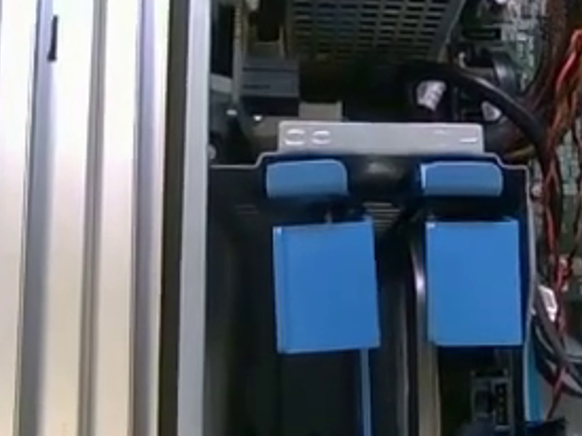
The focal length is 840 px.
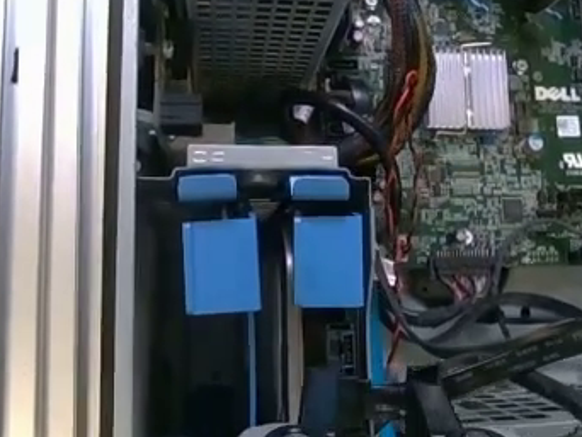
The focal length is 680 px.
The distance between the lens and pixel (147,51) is 21 cm.
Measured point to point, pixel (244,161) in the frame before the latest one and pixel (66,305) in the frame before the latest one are 16 cm apart.
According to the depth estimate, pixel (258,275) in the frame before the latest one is 19 cm from the camera.
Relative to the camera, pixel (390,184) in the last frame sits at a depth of 27 cm.
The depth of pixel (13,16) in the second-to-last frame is 35 cm.
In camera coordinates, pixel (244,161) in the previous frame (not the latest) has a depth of 20 cm.
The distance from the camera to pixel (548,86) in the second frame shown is 36 cm.
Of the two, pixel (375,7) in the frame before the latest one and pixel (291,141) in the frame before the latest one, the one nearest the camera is pixel (291,141) in the frame before the latest one.
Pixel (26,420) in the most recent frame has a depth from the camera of 33 cm.
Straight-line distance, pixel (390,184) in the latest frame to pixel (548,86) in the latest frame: 15 cm.
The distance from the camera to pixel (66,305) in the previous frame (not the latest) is 33 cm.
